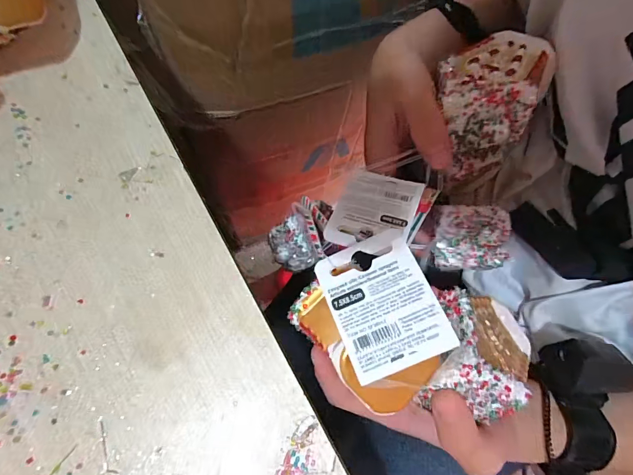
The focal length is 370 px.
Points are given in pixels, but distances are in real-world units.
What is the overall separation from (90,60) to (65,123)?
0.150ft

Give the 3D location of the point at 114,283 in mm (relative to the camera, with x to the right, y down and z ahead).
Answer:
(-113, 26, 207)

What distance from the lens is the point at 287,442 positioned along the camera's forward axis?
19.1cm

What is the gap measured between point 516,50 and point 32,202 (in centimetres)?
31.3

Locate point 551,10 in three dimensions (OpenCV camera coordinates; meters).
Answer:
(0.147, -0.142, 0.231)

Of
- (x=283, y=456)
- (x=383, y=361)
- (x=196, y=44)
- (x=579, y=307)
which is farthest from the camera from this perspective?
(x=196, y=44)

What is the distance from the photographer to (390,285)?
6.46 inches

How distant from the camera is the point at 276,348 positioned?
0.204 metres

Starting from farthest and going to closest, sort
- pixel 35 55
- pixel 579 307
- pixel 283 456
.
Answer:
pixel 579 307 → pixel 35 55 → pixel 283 456

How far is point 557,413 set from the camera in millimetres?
253

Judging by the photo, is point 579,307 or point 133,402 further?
point 579,307

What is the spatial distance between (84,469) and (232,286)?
0.114m

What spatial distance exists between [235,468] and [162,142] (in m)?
0.188

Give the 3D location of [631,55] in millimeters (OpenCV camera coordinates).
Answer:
(174, -101, 204)

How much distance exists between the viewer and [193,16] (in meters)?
0.292

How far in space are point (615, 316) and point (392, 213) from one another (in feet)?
0.638

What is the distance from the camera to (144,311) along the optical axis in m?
0.205

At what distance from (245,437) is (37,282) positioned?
14.2 cm

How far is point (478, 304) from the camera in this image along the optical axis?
8.63 inches

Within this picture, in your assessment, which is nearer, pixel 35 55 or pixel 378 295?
pixel 378 295

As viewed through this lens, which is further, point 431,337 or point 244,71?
point 244,71

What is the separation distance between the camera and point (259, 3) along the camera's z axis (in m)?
0.286

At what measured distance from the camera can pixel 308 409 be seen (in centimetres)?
19.5
